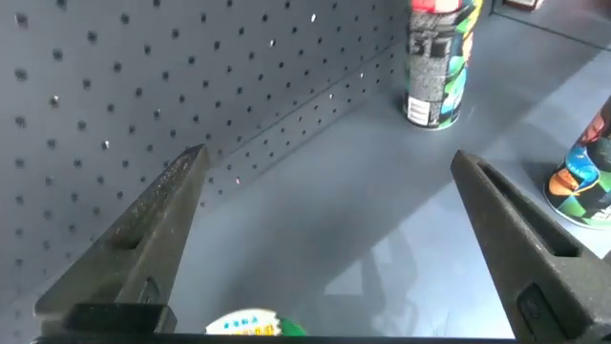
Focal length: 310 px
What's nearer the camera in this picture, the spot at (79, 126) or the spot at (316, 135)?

the spot at (79, 126)

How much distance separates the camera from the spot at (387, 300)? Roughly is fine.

0.27 m

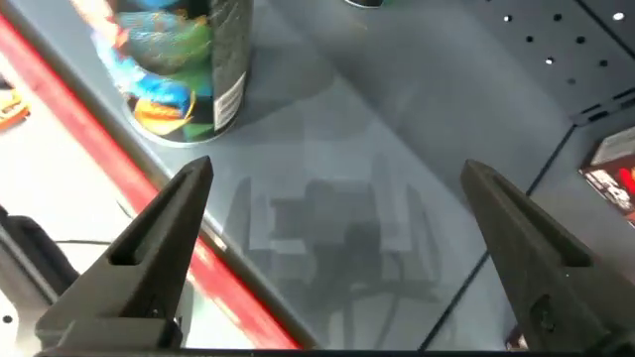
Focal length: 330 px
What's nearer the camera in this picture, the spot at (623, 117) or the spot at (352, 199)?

the spot at (352, 199)

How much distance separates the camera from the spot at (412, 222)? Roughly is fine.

0.23 m

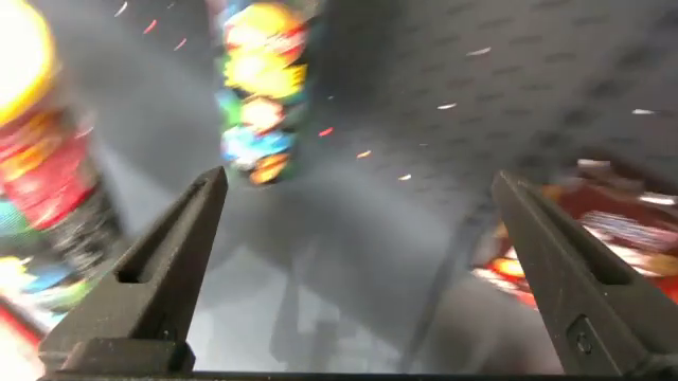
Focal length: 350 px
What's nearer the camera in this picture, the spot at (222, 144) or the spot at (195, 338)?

the spot at (195, 338)

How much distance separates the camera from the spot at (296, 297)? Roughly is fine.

0.30 m

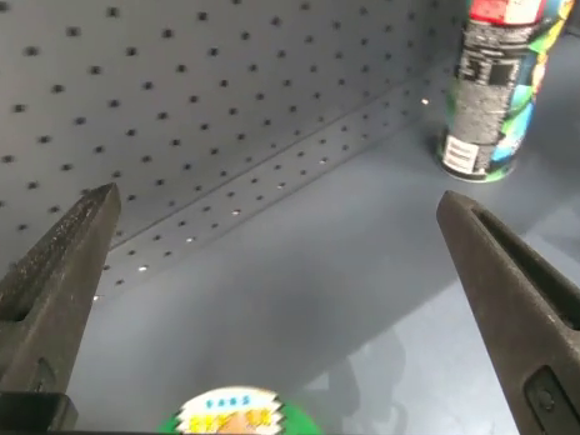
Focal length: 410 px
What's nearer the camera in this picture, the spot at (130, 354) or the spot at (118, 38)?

the spot at (118, 38)

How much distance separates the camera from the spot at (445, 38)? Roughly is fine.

0.39 m

